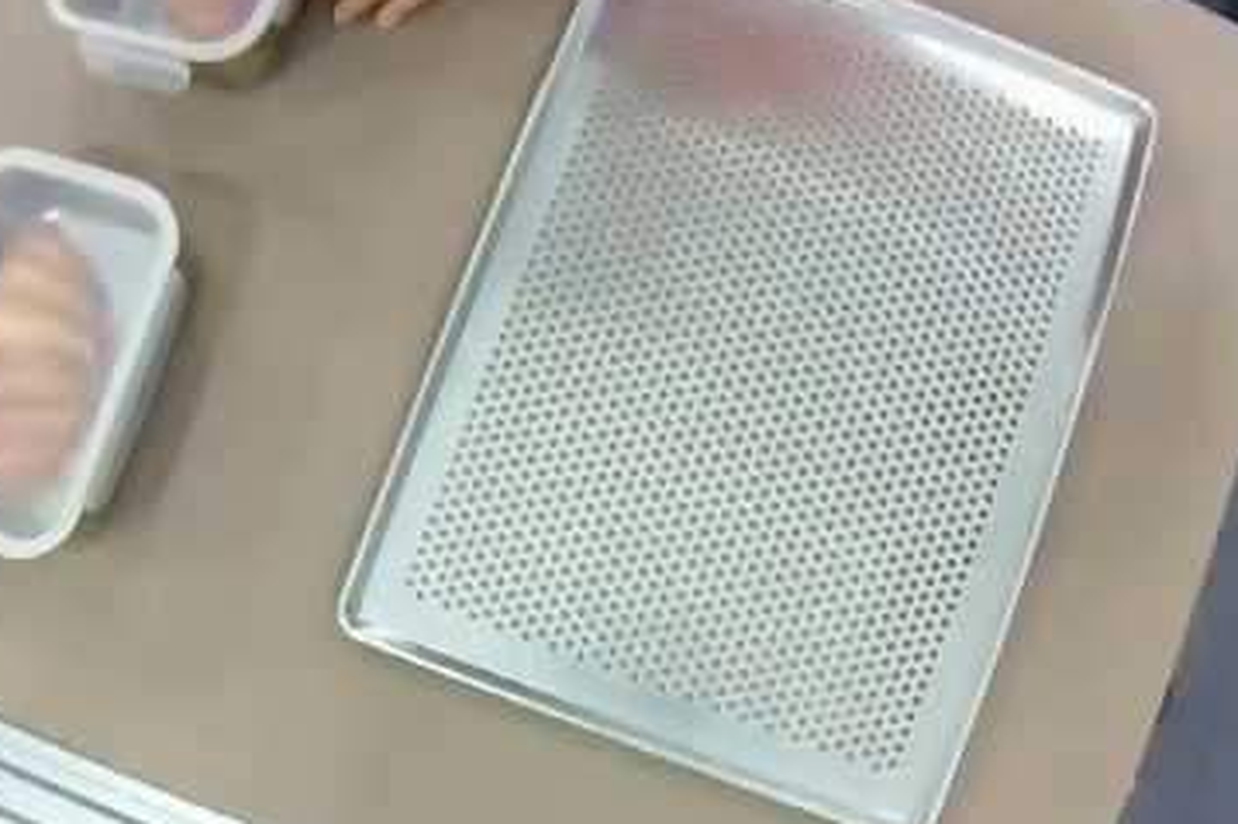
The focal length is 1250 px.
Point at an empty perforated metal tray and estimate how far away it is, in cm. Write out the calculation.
Pixel: (770, 363)
Edges: (469, 260), (1054, 479)
Size in the image = sqrt((1054 - 469)^2 + (479 - 260)^2) = 625 px
Physical size ≈ 30.9 cm
Distance = focal length * physical size / size in the image = 1250 * 30.9 / 625 = 61.8 cm
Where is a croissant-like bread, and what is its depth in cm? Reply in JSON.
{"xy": [32, 332], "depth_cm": 58.5}
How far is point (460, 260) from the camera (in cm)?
61.5
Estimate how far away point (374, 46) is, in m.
0.622
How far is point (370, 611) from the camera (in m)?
0.608
